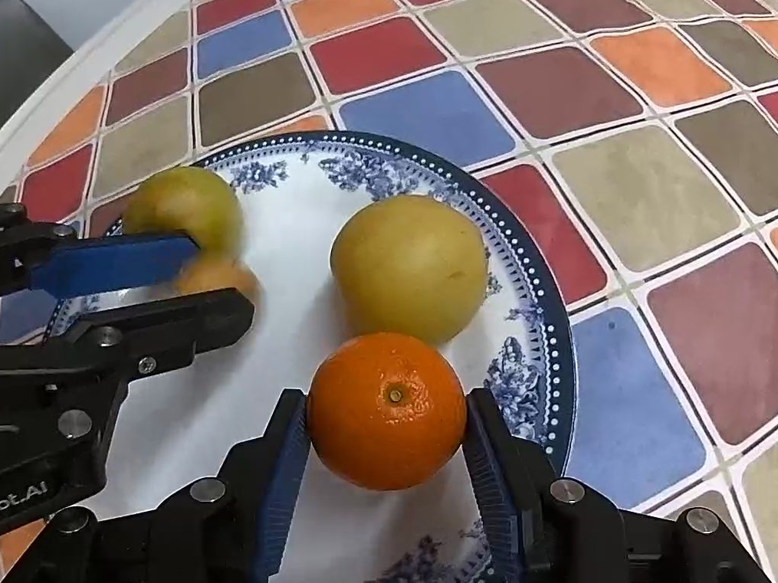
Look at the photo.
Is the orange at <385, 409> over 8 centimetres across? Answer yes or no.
no
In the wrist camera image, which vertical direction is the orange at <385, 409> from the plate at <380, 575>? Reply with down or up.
up
